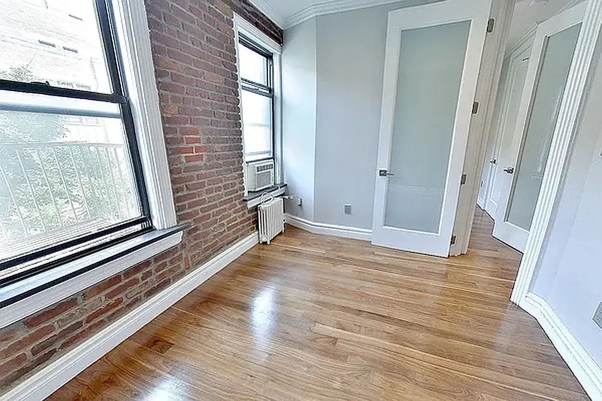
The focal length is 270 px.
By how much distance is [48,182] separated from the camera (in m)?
1.33

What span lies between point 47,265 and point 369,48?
3125mm

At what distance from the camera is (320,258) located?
281cm

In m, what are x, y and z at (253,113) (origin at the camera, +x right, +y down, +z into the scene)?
(-0.55, -0.99, 3.05)

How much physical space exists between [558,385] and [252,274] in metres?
2.13

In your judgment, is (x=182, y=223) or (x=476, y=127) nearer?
(x=182, y=223)

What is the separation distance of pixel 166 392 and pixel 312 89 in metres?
2.99

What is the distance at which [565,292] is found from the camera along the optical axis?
1692 mm

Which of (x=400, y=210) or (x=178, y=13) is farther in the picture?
(x=400, y=210)

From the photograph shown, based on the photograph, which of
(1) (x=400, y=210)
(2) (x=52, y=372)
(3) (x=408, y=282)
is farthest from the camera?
(1) (x=400, y=210)

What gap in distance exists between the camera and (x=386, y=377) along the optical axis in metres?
1.45

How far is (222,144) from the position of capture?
7.98 feet

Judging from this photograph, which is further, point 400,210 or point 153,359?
point 400,210

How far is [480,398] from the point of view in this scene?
134cm

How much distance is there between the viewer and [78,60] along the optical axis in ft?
4.64

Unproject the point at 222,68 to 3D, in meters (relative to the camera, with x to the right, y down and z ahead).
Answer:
(-0.68, -1.15, 2.32)

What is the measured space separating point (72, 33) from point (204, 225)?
1.48 meters

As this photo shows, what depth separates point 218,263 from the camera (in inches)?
98.3

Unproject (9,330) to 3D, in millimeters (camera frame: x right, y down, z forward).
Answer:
(-1284, 574, 1173)

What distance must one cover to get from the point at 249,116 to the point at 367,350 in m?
2.52

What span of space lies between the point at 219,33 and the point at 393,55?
5.42 ft

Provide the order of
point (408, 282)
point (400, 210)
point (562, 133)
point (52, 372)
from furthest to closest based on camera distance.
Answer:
point (400, 210), point (408, 282), point (562, 133), point (52, 372)

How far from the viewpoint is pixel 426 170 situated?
2.84 metres
